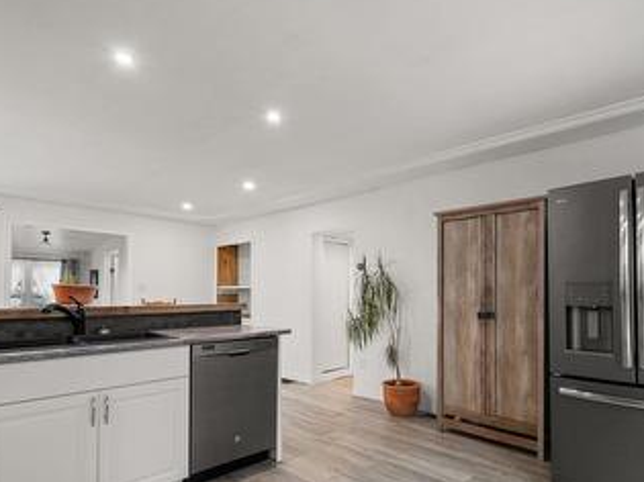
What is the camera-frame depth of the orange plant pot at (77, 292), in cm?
248.4
